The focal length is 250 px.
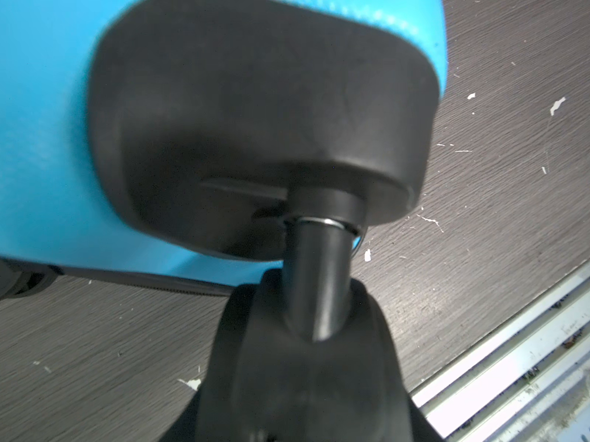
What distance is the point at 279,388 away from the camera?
51 mm

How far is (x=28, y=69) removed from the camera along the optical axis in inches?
1.90

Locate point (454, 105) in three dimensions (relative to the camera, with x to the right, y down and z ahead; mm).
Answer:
(192, -130, 292)

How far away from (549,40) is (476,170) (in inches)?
8.91

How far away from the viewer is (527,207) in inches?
10.74

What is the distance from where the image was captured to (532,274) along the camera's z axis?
10.18 inches

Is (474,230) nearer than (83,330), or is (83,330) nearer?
(83,330)

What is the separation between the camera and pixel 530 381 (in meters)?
0.237

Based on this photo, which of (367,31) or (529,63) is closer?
(367,31)

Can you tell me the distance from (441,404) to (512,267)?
0.148 metres

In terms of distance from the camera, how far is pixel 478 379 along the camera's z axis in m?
0.235

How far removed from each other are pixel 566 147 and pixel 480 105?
4.41 inches

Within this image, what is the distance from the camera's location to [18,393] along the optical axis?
21.0cm

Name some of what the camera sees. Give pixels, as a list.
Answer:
- black caster stem [321,249]

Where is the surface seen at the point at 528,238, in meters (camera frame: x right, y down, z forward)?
(0.252, 0.017, 0.266)

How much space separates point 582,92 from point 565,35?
0.084m

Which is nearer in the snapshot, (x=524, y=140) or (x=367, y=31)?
(x=367, y=31)

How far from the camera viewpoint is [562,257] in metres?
0.264
